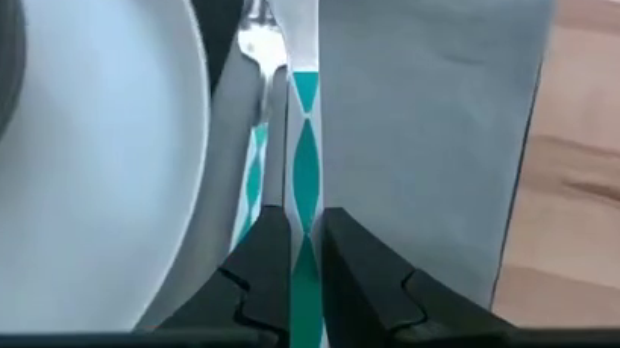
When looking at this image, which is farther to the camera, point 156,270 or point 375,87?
point 375,87

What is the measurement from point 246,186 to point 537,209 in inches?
5.09

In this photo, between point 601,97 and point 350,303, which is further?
point 601,97

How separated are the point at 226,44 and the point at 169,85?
3.6 cm

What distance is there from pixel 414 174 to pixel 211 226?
3.63 inches

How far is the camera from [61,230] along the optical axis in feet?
0.65

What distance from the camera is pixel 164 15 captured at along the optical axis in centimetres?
20.2

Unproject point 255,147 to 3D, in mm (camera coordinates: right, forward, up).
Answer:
(-23, 206, 11)

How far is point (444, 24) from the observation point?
0.753 ft

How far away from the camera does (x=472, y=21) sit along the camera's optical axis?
0.754ft

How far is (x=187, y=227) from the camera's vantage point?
186mm

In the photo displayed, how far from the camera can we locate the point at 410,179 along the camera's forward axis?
22.4 centimetres

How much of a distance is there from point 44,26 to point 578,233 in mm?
254

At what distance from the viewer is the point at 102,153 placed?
202 mm

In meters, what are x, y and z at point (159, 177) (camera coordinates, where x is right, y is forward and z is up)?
(-0.061, 0.197, -0.002)

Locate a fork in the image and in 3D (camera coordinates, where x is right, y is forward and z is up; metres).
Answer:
(258, 40), at (-0.023, 0.213, 0.059)

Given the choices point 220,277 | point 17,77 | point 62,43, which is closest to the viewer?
point 220,277

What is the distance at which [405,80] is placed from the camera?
22.9 cm
